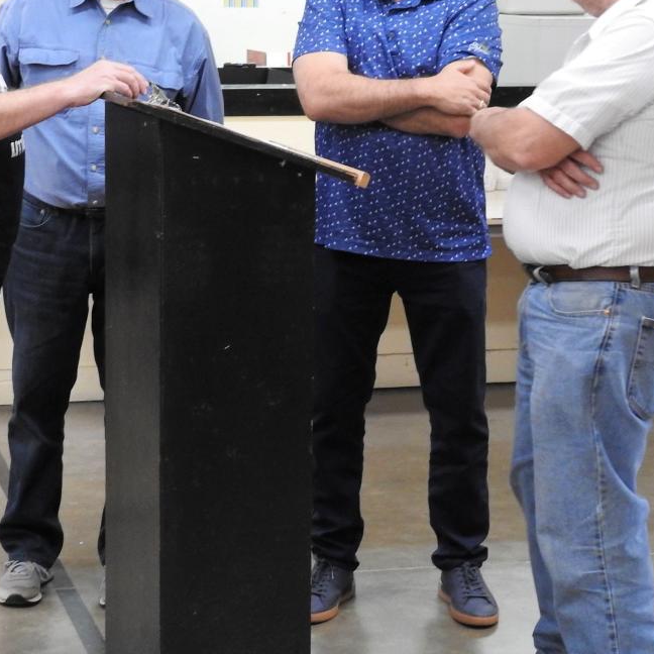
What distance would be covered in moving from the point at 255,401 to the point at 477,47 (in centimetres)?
122

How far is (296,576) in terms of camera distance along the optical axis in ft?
9.45

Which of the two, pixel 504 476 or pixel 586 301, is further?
pixel 504 476

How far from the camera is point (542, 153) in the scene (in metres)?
2.84

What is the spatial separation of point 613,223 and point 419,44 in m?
0.94

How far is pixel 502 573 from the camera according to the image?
417 cm

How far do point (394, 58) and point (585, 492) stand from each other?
123cm

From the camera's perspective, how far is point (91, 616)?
3784 millimetres

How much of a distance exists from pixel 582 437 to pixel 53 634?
1.48 m

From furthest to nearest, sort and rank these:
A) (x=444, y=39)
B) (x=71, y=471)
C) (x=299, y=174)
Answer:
(x=71, y=471) > (x=444, y=39) > (x=299, y=174)

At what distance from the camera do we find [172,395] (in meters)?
2.75

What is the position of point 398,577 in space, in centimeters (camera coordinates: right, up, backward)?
(20, -69, -415)

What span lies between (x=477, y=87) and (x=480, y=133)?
0.52 meters

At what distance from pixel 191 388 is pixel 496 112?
83cm

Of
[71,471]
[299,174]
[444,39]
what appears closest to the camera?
[299,174]

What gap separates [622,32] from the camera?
9.13 ft

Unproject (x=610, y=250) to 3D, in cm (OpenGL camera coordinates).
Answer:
(53, 14, -285)

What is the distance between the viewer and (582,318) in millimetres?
2882

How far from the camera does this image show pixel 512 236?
3.01 m

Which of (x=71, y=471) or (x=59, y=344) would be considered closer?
(x=59, y=344)

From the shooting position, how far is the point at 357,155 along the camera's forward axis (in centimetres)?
363

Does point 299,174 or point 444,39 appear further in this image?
point 444,39

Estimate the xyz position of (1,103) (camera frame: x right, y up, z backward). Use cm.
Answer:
(-61, 42, -279)
